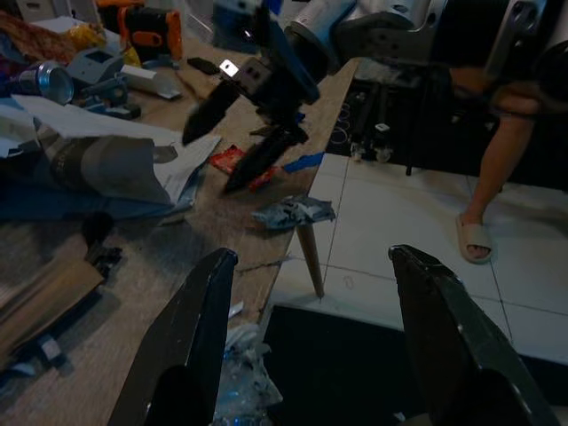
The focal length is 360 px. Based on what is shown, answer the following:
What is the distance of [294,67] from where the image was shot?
288 mm

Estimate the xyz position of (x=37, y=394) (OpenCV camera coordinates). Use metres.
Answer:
(-0.136, 0.099, 0.194)

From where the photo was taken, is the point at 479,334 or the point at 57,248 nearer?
the point at 479,334

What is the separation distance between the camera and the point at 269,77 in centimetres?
29.1

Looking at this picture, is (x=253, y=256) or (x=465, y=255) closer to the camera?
(x=253, y=256)

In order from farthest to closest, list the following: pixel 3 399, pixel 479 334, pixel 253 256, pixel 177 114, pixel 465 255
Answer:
pixel 465 255 → pixel 177 114 → pixel 253 256 → pixel 3 399 → pixel 479 334

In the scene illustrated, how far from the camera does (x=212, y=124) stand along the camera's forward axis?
0.335 m

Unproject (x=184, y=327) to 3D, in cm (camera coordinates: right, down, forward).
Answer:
(-2.1, 2.3, 7.2)

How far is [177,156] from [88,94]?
7.72 inches

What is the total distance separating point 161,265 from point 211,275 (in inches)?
7.86

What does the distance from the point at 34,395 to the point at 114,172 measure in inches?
6.65

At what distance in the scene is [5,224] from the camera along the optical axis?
0.298 meters

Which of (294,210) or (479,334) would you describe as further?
(294,210)

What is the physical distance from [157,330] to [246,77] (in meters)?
0.259

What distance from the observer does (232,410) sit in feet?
0.633

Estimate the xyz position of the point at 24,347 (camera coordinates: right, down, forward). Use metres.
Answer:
(-0.153, 0.079, 0.208)

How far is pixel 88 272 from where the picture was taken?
24.3 centimetres

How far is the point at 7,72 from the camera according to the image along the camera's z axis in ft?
1.516

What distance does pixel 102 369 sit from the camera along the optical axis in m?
0.206

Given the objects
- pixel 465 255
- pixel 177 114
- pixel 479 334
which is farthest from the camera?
pixel 465 255

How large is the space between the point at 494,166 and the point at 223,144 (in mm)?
1080

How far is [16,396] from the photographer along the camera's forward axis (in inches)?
7.62

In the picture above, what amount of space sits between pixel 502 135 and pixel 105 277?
48.63 inches
